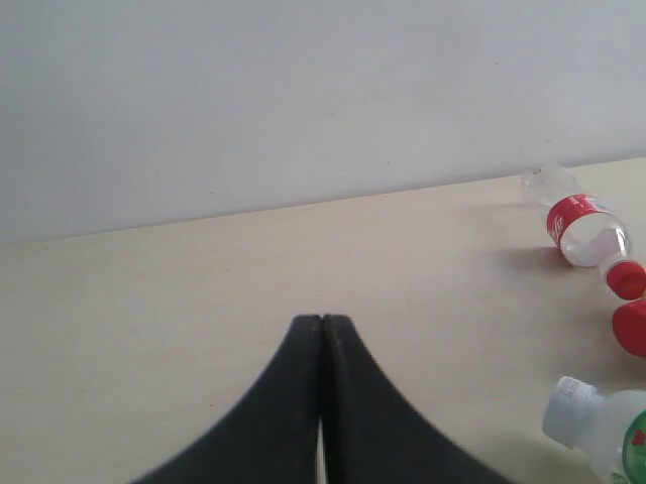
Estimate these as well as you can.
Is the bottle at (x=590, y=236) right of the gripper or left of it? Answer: Looks like right.
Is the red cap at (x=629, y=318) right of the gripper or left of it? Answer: Looks like right.
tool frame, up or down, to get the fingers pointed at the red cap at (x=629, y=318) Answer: It's down.
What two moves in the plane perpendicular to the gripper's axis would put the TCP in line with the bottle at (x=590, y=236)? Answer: It's 25.5 centimeters right and 11.0 centimeters down in the gripper's frame.
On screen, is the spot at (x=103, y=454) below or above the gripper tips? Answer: In the 2D image, the spot at (x=103, y=454) is below the gripper tips.
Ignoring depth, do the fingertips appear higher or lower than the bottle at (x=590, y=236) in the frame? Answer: The fingertips are lower in the frame.
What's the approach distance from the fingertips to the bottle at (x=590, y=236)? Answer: 34.0 centimeters forward.
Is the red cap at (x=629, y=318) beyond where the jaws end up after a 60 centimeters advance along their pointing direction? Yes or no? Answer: no
